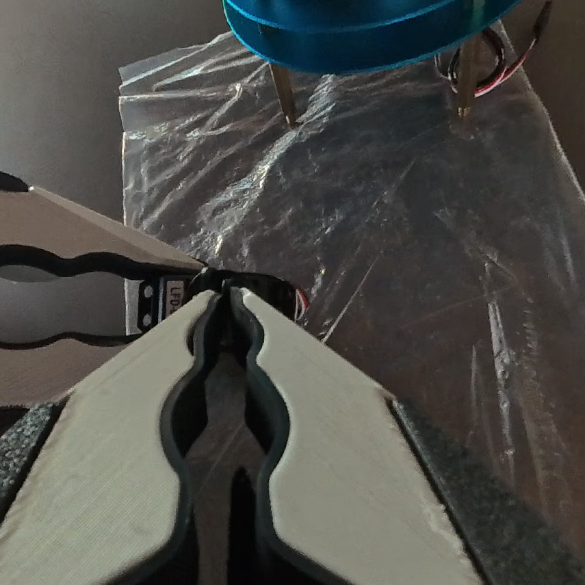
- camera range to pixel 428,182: 22.7 centimeters
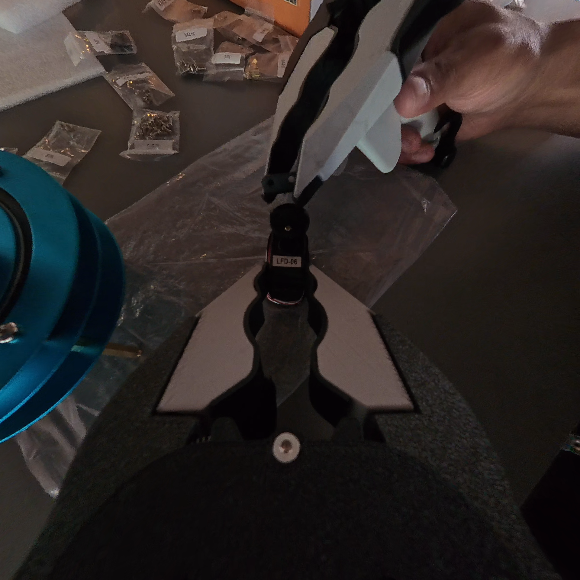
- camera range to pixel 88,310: 9.3 centimeters
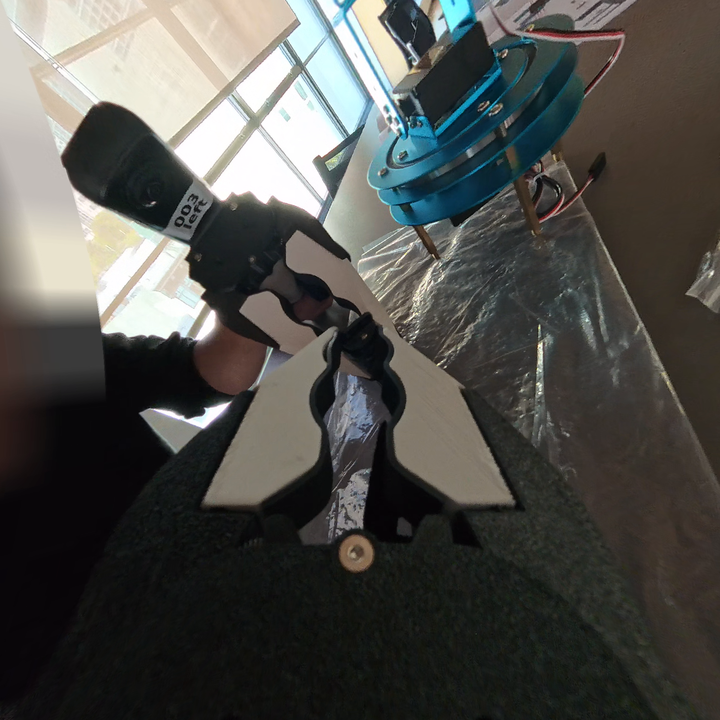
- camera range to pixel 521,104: 13.3 centimeters
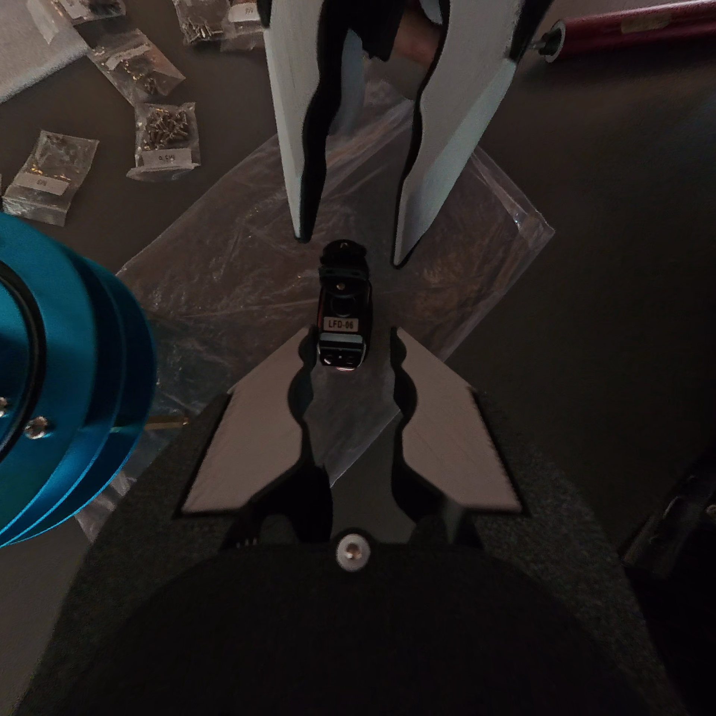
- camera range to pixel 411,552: 5.2 centimeters
